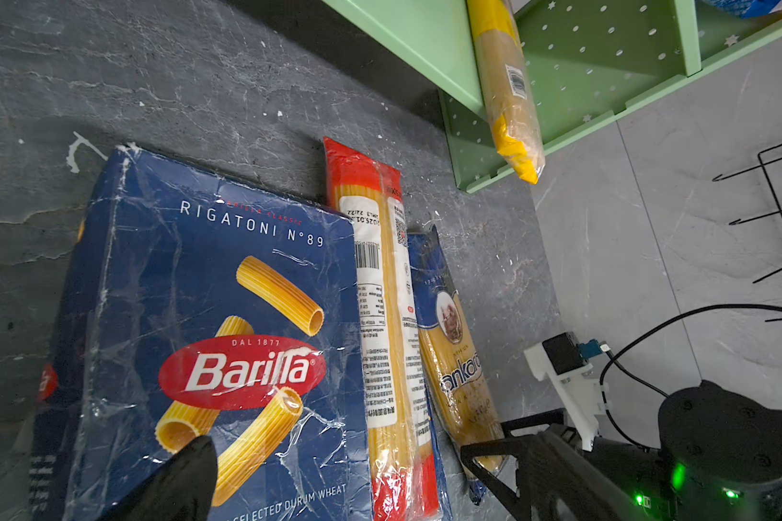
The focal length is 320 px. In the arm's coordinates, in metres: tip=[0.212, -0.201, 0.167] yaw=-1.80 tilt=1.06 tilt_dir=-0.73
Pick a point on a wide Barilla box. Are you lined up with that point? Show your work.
Wide Barilla box: at (208, 330)
Going straight down, the gripper lands at: (244, 444)
Gap right in the image ≈ -0.027 m
Gap up in the image ≈ 0.050 m
Image right, in the arm's axes = (cos(yaw), sin(yaw)) = (cos(-1.80), sin(-1.80)) = (-0.227, -0.974)
Image up, in the arm's axes = (-sin(yaw), cos(yaw)) = (0.974, -0.227)
Move = gap right * image right + gap up * image up = -0.027 * (-0.227, -0.974) + 0.050 * (0.974, -0.227) = (0.055, 0.015) m
New position = tip + move = (0.212, -0.201) + (0.055, 0.015) = (0.267, -0.186) m
Distance to move = sqrt(0.055^2 + 0.015^2) = 0.057 m
Lined up (within 0.02 m)? 0.057 >= 0.02, so no
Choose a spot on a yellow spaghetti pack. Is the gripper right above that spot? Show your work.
Yellow spaghetti pack: at (460, 393)
Going straight down, the gripper lands at: (244, 444)
Gap right in the image ≈ 0.237 m
Gap up in the image ≈ 0.035 m
Image right, in the arm's axes = (cos(yaw), sin(yaw)) = (cos(-1.80), sin(-1.80)) = (-0.227, -0.974)
Image up, in the arm's axes = (-sin(yaw), cos(yaw)) = (0.974, -0.227)
Move = gap right * image right + gap up * image up = 0.237 * (-0.227, -0.974) + 0.035 * (0.974, -0.227) = (-0.020, -0.239) m
New position = tip + move = (0.212, -0.201) + (-0.020, -0.239) = (0.192, -0.440) m
Distance to move = sqrt((-0.020)^2 + (-0.239)^2) = 0.240 m
Lined up (within 0.02 m)? 0.240 >= 0.02, so no
